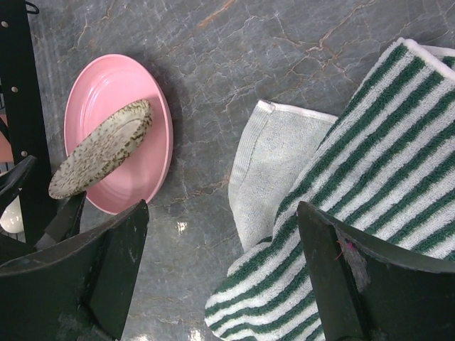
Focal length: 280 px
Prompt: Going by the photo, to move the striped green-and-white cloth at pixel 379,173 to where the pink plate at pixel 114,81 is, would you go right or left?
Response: left

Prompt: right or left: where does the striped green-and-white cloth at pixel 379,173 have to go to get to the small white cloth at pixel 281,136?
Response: left

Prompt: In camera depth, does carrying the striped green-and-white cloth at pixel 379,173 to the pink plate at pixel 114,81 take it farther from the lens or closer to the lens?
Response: farther

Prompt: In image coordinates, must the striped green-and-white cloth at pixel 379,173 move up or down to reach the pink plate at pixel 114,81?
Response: up

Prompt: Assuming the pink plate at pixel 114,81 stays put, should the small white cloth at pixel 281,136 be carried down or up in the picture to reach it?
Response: up

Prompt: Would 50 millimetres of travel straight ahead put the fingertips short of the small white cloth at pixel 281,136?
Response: yes

